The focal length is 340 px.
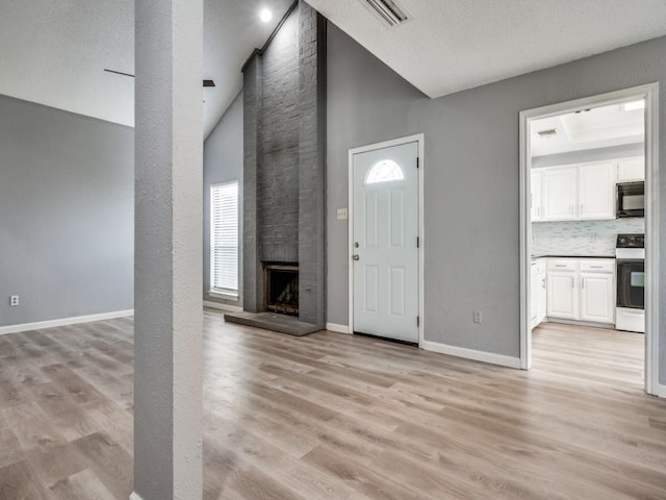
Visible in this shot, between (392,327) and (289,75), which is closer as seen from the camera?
(392,327)

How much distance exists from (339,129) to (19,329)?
492 cm

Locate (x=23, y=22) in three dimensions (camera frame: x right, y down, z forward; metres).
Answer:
(-3.32, -2.44, 3.66)

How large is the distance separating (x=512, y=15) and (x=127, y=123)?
541 cm

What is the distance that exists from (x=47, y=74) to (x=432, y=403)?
565cm

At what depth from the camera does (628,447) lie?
1.86 meters

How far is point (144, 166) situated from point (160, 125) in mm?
185

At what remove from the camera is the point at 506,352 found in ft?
10.3

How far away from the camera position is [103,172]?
518 cm

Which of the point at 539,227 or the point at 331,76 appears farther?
the point at 539,227

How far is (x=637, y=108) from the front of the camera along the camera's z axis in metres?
4.04

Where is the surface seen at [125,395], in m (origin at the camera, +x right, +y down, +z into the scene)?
(-1.54, 1.07, 2.52)

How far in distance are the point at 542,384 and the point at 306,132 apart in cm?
380

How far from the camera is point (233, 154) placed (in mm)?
5973

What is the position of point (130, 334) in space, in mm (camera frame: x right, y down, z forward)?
(-2531, 1061, 4262)

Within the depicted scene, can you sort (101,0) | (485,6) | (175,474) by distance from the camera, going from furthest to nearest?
1. (101,0)
2. (485,6)
3. (175,474)

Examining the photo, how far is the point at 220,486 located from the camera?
1543 millimetres

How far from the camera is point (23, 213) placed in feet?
14.6

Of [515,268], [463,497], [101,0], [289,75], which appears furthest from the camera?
[289,75]

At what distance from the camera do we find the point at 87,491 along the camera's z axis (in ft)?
5.05

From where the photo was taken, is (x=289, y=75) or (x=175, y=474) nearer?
(x=175, y=474)

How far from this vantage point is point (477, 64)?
2865 millimetres

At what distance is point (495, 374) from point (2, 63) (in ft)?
20.4
